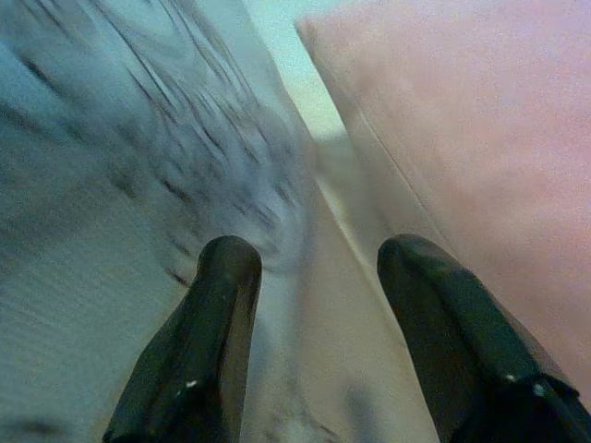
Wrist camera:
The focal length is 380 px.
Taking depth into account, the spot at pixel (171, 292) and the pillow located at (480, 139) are 164 millimetres apart.
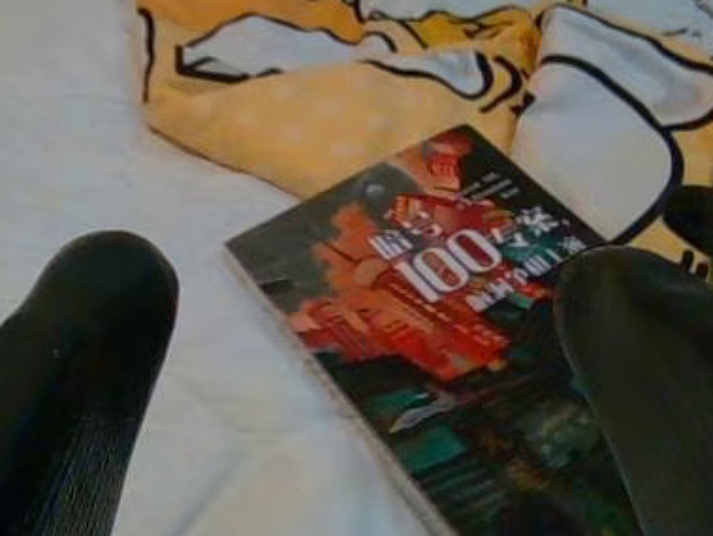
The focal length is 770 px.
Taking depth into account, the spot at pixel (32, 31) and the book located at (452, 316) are 341 millimetres apart.
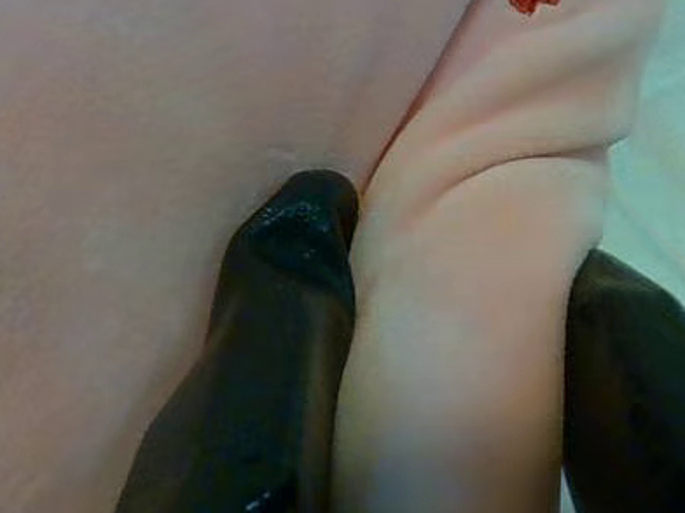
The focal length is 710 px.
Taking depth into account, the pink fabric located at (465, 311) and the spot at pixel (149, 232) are 38 millimetres apart.
